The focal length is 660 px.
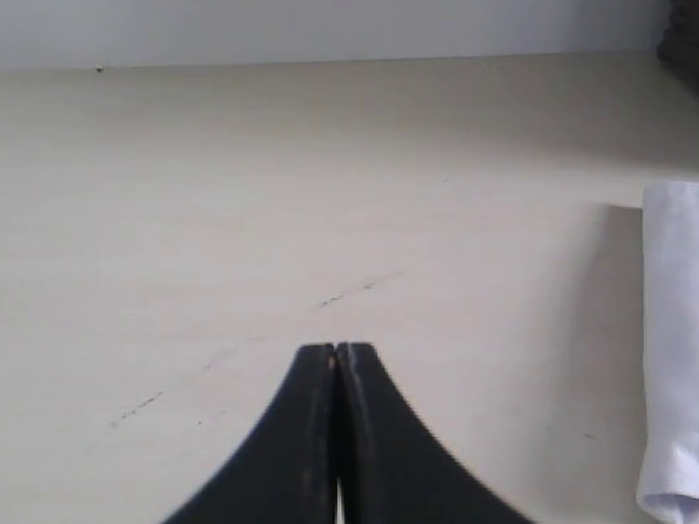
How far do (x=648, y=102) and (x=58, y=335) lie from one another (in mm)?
495

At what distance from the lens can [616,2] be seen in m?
0.632

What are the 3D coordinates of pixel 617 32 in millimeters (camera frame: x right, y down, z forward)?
(263, -226, 650)

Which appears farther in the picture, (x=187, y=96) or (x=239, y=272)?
(x=187, y=96)

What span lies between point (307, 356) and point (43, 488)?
244 mm

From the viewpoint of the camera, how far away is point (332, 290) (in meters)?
0.393

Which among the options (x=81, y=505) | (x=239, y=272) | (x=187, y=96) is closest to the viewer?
(x=81, y=505)

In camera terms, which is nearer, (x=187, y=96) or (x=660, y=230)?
(x=660, y=230)

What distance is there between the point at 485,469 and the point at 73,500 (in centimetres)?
18.1

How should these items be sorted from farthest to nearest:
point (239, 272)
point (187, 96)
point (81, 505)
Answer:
point (187, 96) → point (239, 272) → point (81, 505)

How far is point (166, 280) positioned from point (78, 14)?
37.1 centimetres

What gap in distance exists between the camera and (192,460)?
1.012ft

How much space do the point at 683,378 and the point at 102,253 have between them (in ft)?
1.096

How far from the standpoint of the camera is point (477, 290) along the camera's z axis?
39.1 cm

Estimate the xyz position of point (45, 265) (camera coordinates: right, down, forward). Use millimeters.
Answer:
(-193, 2, 416)

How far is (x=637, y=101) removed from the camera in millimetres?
573

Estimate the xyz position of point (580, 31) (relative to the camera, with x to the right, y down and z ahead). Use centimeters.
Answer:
(22.7, -22.7, 64.9)

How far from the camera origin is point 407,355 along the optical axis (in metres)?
0.354

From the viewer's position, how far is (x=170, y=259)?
1.375ft

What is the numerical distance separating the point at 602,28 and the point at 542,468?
497mm

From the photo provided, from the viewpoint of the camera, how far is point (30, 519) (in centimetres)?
28.8

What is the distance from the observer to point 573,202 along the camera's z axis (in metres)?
0.460

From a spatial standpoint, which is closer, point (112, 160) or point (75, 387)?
point (75, 387)
